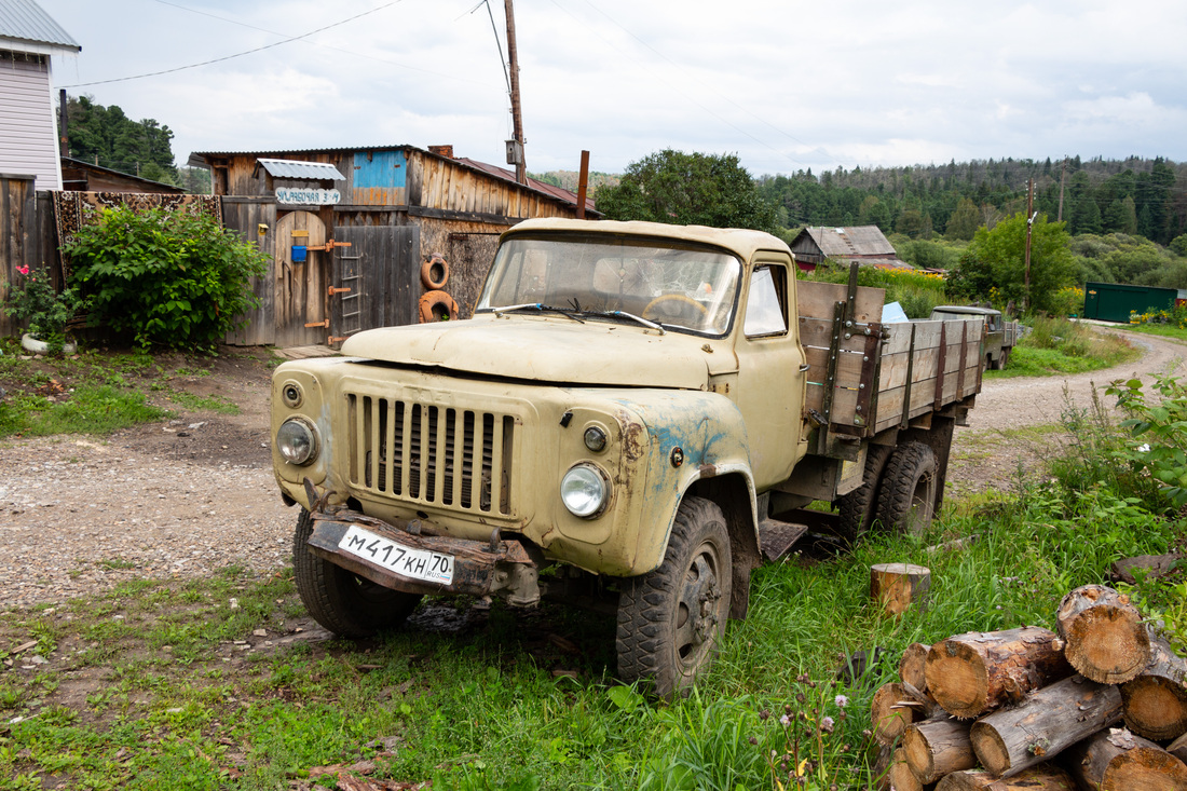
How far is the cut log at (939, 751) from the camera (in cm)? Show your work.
Opposite edges: (904, 751), (973, 751)
Physical size ≈ 22.9 cm
Size in the image = 973 - 904 = 69 px
Focal length ≈ 880 px
Depth = focal length · physical size / size in the image = 880 · 22.9 / 69 = 292.1 cm
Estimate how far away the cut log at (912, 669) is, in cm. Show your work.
Opposite edges: (921, 643), (916, 688)
Physical size ≈ 16.7 cm
Size in the image = √((921 - 916)² + (688 - 643)²) = 45 px
Depth = focal length · physical size / size in the image = 880 · 16.7 / 45 = 326.6 cm
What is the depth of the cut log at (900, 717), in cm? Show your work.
Opposite edges: (875, 738), (920, 705)
Physical size ≈ 20.7 cm
Size in the image = √((920 - 875)² + (738 - 705)²) = 56 px
Depth = focal length · physical size / size in the image = 880 · 20.7 / 56 = 325.3 cm
